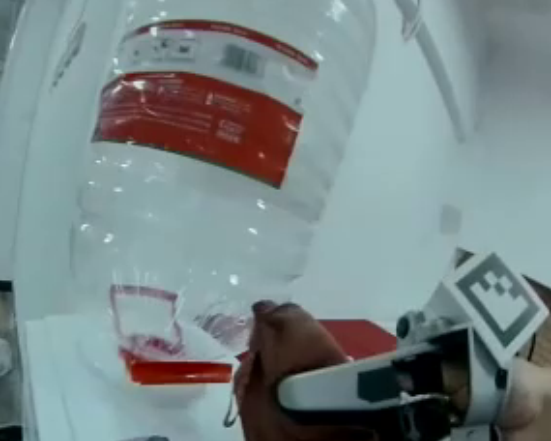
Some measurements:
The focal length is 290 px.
(1) How far does the cloth at (285, 356) lie from the point of view of this shot?
1. 7.9 inches 2. 11.2 inches 3. 22.7 inches 4. 16.0 inches
Solution: 1. 7.9 inches
(2) How far does the point at (176, 432) lie from the point of view of this shot?
1. 7.8 inches 2. 3.8 inches 3. 32.0 inches 4. 15.8 inches
Solution: 1. 7.8 inches
(3) How far does the bottle at (213, 157) lie from the point of view of this shot?
1. 7.8 inches 2. 17.0 inches
Solution: 1. 7.8 inches
(4) How far does the point at (362, 416) lie from the point of view of this shot?
1. 3.3 inches 2. 4.7 inches 3. 9.9 inches 4. 6.8 inches
Solution: 4. 6.8 inches
(5) How far does the point at (265, 88) lie from the point of view of this shot?
1. 8.1 inches 2. 4.5 inches
Solution: 1. 8.1 inches
(6) How far does the point at (379, 221) lie from the point of view of this shot?
1. 103.3 inches 2. 53.6 inches 3. 199.1 inches
Solution: 2. 53.6 inches
